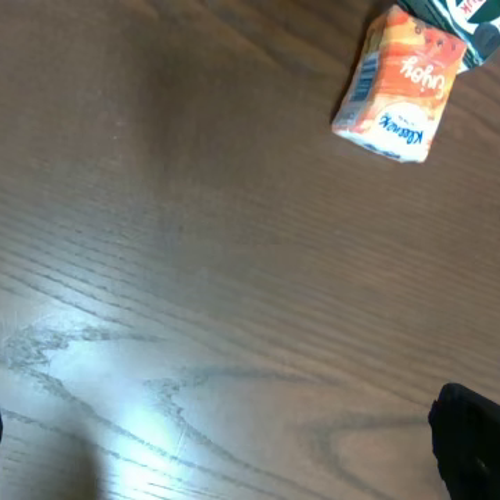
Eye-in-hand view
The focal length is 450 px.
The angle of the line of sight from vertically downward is 16°.
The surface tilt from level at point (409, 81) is 3°.
